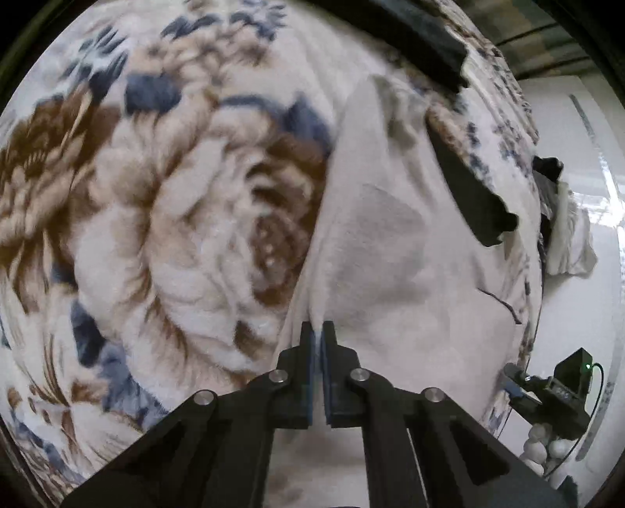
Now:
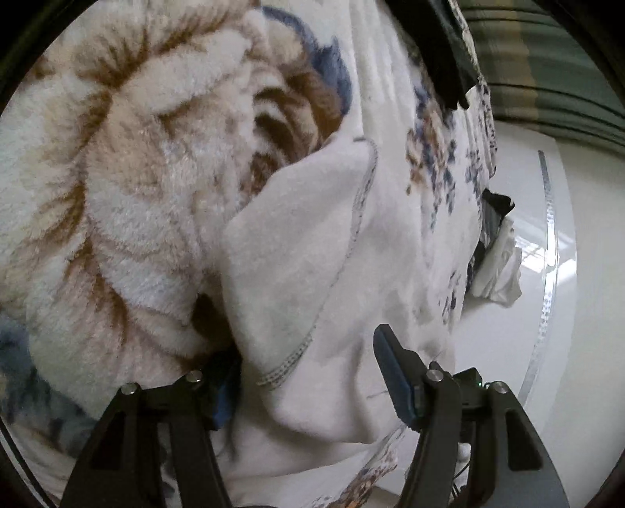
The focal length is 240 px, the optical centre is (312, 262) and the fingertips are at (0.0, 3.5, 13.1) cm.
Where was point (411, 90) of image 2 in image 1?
[400, 95]
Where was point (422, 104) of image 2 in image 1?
[419, 103]
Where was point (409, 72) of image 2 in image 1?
[393, 79]
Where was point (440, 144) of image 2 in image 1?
[455, 134]
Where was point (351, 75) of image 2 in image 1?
[326, 116]
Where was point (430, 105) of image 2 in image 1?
[429, 100]
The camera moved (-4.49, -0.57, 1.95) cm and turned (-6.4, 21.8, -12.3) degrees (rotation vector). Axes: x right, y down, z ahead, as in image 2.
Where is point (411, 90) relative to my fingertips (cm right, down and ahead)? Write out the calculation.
In image 1: (400, 95)
Lens distortion: large, but it mostly cancels out here
Corrected for the turn = (400, 95) rotated by (6.4, -21.8, 12.3) degrees = (344, 83)
Disparity in x = 344 - 411 = -67 px
Pixels from centre = 344 - 312 = 32 px
Depth = (focal length × move right - pixels from centre × move ahead) / disparity = (240 × (-4.49) - 32 × 1.95) / (-67) = (-1077.6 - 62.4) / (-67) = -1140 / (-67) = 17.0 cm
Right of the camera ≈ 9.5 cm
Down from the camera ≈ -16.4 cm
Offset = (right, down, depth) - fingertips = (9.5, -16.4, 17.0) - (0.0, 3.5, 13.1) = (9.5, -19.9, 3.9) cm
Would the fingertips close on that exact spot? no
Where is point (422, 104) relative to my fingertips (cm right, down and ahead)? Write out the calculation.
In image 1: (419, 103)
Lens distortion: large, but it mostly cancels out here
Corrected for the turn = (419, 103) rotated by (6.4, -21.8, 12.3) degrees = (358, 100)
Disparity in x = 358 - 422 = -64 px
Pixels from centre = 358 - 312 = 46 px
Depth = (focal length × move right - pixels from centre × move ahead) / disparity = (240 × (-4.49) - 46 × 1.95) / (-64) = (-1077.6 - 89.7) / (-64) = -1167.3 / (-64) = 18.2 cm
Right of the camera ≈ 11.0 cm
Down from the camera ≈ -15.8 cm
Offset = (right, down, depth) - fingertips = (11.0, -15.8, 18.2) - (0.0, 3.5, 13.1) = (11.0, -19.3, 5.1) cm
Would the fingertips close on that exact spot? no
